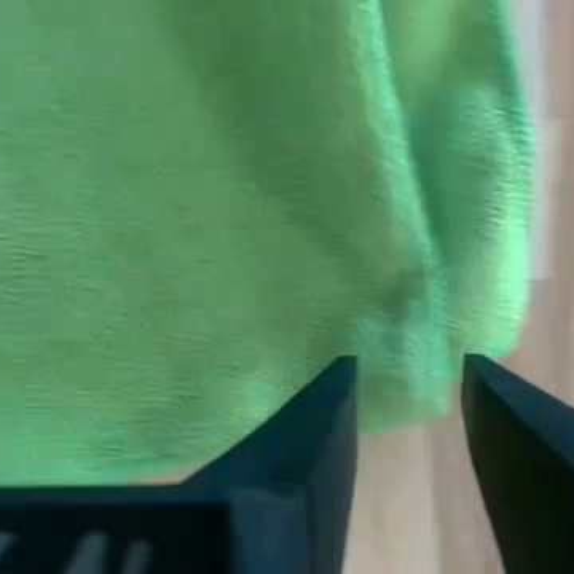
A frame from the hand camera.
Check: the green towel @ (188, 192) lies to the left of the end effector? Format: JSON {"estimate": true}
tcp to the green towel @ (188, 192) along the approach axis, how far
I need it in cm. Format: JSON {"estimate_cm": 3.6}
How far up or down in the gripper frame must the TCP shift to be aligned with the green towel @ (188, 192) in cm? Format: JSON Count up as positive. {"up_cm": 3.3}
